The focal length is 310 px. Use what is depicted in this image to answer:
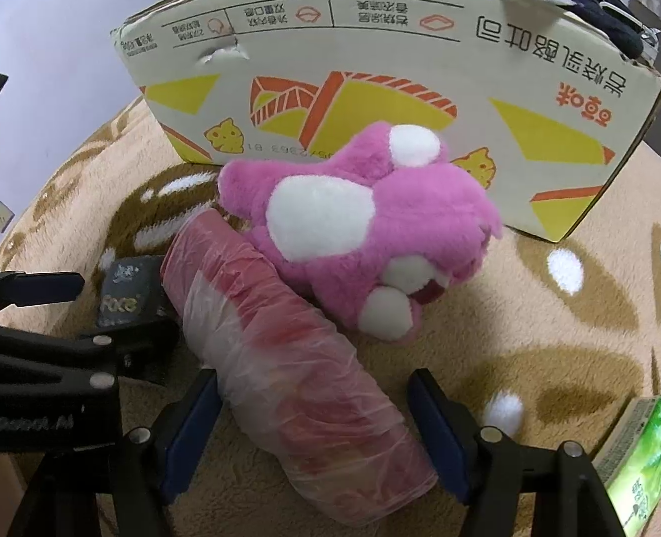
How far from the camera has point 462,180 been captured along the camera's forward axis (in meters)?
0.092

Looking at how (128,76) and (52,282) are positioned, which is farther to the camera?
(128,76)

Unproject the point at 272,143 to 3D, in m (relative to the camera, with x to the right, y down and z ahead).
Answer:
(-0.030, -0.066, 0.151)

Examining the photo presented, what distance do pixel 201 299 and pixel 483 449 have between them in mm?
106

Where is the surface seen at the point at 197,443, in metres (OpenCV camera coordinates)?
(-0.040, 0.053, 0.076)

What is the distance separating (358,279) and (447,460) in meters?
0.064

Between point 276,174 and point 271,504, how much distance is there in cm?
13.5

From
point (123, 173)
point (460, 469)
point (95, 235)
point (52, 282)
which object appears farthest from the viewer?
point (123, 173)

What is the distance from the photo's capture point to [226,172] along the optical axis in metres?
0.126

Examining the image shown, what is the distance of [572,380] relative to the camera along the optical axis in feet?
0.342

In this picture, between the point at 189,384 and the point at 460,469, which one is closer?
the point at 460,469

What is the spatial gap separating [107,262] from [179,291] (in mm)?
93

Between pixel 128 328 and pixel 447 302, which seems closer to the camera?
pixel 128 328

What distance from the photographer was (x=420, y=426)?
93 mm

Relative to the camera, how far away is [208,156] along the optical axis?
17.6 centimetres

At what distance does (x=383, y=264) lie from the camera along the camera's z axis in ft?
0.330

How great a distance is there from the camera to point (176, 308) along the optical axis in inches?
4.82

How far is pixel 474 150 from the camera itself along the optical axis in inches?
4.39

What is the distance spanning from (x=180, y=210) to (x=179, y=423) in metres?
0.140

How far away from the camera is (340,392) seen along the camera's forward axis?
8.9cm

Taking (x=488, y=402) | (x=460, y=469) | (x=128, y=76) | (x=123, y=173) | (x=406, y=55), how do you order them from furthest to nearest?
(x=128, y=76) > (x=123, y=173) > (x=488, y=402) > (x=406, y=55) > (x=460, y=469)

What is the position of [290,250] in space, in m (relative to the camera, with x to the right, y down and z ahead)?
(-0.015, -0.007, 0.113)

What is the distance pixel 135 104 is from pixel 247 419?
42.9 centimetres
